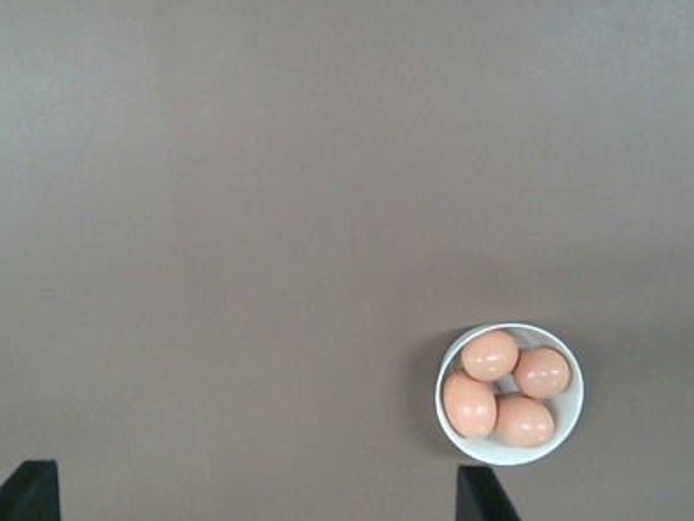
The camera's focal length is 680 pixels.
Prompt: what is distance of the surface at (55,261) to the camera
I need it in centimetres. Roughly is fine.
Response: approximately 56 centimetres

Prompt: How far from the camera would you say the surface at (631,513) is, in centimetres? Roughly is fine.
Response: approximately 62 centimetres

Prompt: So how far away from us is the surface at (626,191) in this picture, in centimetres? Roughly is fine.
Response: approximately 57 centimetres

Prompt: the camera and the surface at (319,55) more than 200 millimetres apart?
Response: yes

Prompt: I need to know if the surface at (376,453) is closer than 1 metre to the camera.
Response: yes

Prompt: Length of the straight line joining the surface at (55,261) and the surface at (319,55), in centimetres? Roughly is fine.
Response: approximately 28 centimetres

